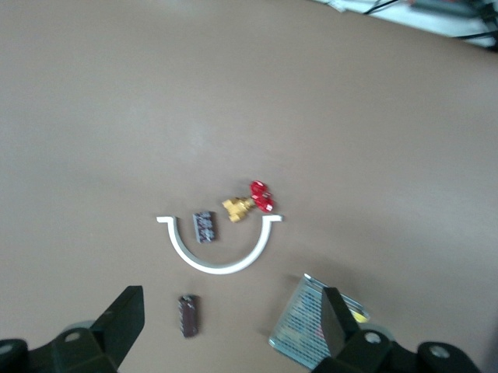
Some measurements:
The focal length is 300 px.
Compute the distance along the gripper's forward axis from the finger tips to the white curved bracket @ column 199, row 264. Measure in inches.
12.4 inches more.

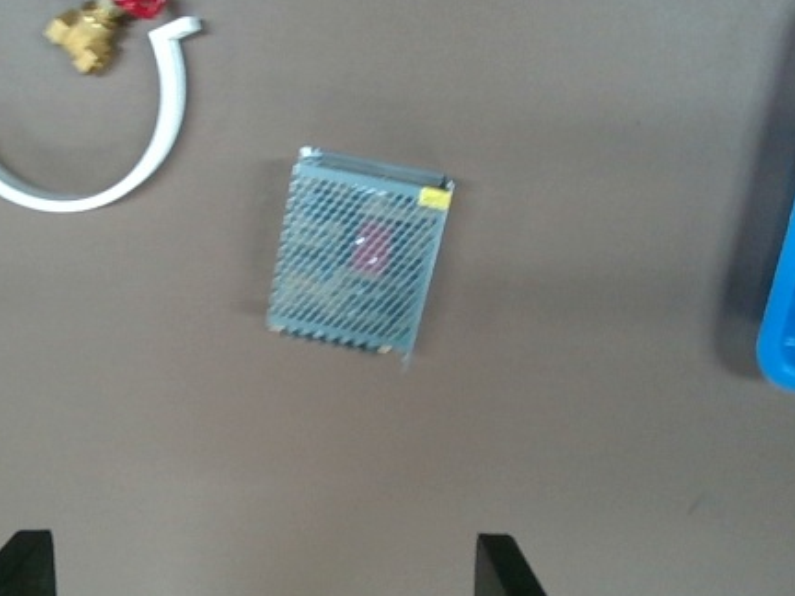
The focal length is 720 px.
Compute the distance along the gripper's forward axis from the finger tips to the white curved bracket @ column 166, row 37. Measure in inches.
11.4 inches more.

